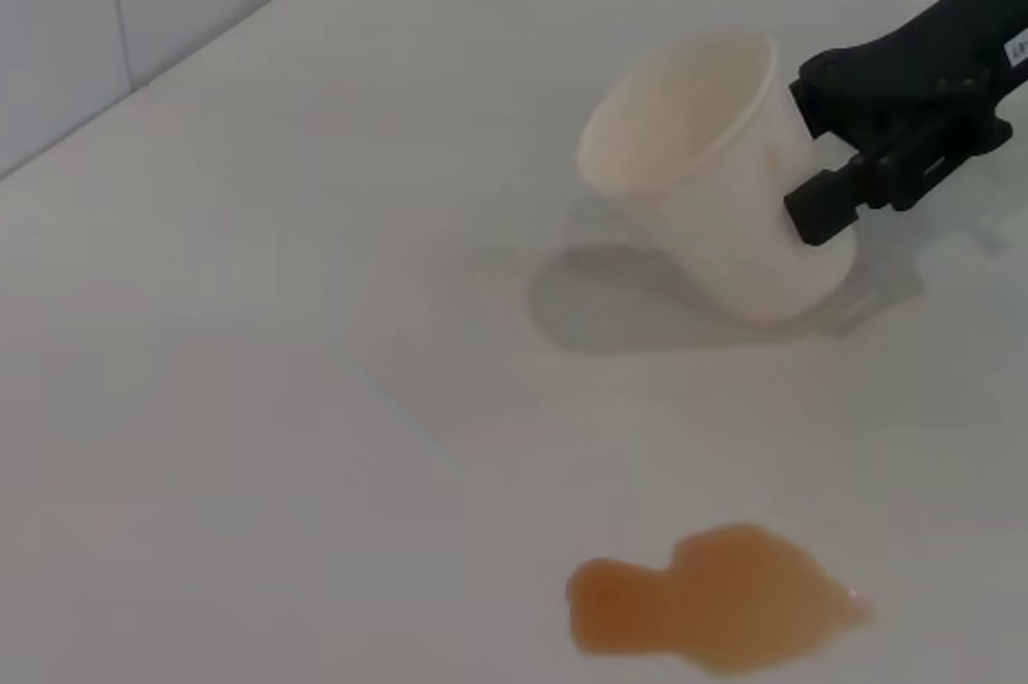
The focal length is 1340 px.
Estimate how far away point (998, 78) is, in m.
0.453
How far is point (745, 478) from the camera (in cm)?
41.1
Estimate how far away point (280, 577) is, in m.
0.380
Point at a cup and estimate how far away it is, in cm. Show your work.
Location: (681, 128)
Edges: (657, 58), (767, 322)
Size in pixels = √((767 - 657)² + (322 - 58)²) = 286 px
Actual size ≈ 10.2 cm
Distance = focal length × actual size / size in pixels = 1340 × 10.2 / 286 = 47.8 cm
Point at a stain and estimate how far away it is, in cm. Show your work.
Location: (740, 603)
Edges: (574, 641), (828, 576)
Size in pixels = √((828 - 574)² + (641 - 576)²) = 262 px
Actual size ≈ 7.5 cm
Distance = focal length × actual size / size in pixels = 1340 × 7.5 / 262 = 38.4 cm
